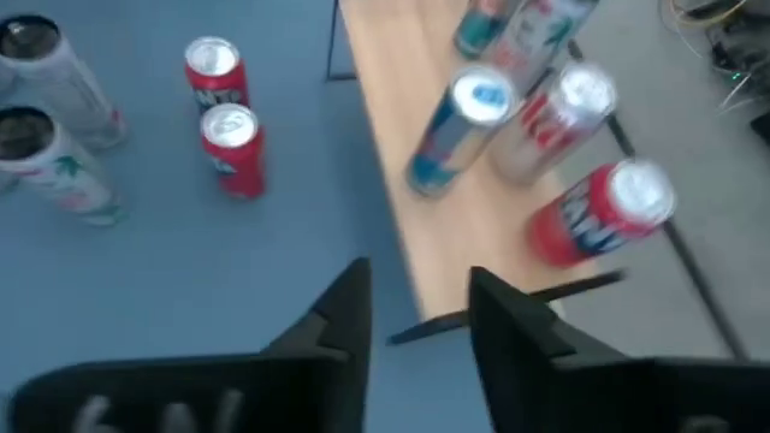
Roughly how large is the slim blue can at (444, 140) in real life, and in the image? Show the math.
Physical span ≈ 13.0 cm
Opposite edges: (409, 183), (502, 73)
Span in the image = √((502 − 409)² + (183 − 73)²) = 144 px
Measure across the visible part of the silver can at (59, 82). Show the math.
Physical span ≈ 5.5 cm
Opposite edges: (42, 99), (82, 61)
Span in the image = √((82 − 42)² + (99 − 61)²) = 55 px
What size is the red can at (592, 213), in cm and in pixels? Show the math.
Physical span ≈ 12.5 cm
Opposite edges: (527, 240), (668, 183)
Span in the image = √((668 − 527)² + (240 − 183)²) = 152 px
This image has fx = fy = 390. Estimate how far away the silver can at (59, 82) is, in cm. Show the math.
Depth = focal length × physical span ÷ span in the image = 390 × 5.5 ÷ 55 = 39.0 cm
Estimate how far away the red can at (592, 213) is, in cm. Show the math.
Depth = focal length × physical span ÷ span in the image = 390 × 12.5 ÷ 152 = 32.1 cm
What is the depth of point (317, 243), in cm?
50.2
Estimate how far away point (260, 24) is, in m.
0.617
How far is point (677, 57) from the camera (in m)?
2.035
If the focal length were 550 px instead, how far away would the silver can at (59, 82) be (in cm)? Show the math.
Depth = focal length × physical span ÷ span in the image = 550 × 5.5 ÷ 55 = 55.0 cm
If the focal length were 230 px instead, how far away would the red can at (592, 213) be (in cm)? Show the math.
Depth = focal length × physical span ÷ span in the image = 230 × 12.5 ÷ 152 = 18.9 cm
